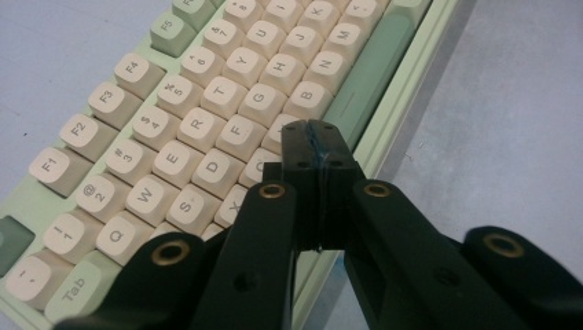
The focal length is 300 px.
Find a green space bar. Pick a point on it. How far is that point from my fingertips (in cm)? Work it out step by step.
Where the fingertips would meet: pixel (305, 152), depth ≈ 10.8 cm
Green space bar: pixel (365, 76), depth ≈ 13.2 cm
Ahead = object depth - fingertip depth = 13.2 - 10.8 = 2.4 cm
Right of the fingertips ≈ 2.8 cm
Down from the fingertips ≈ -3.5 cm
Total distance = sqrt(ahead^2 + right^2 + down^2) = sqrt(2.4^2 + 2.8^2 + (-3.5)^2) = 5.1 cm
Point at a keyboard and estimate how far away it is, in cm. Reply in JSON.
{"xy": [208, 138], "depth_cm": 13.2}
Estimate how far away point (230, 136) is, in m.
0.128
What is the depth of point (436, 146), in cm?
14.4
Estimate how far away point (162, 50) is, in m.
0.156
